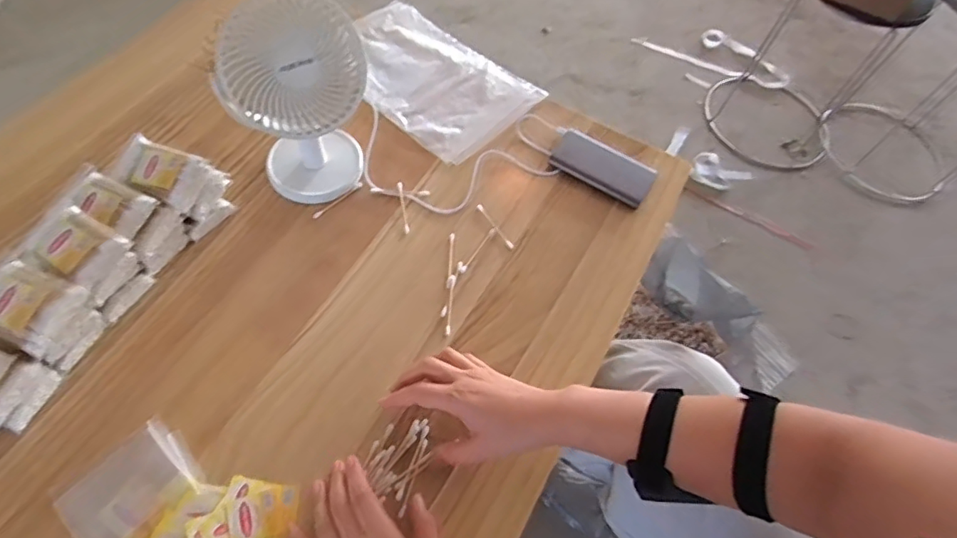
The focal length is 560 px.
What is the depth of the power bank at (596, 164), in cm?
73.5
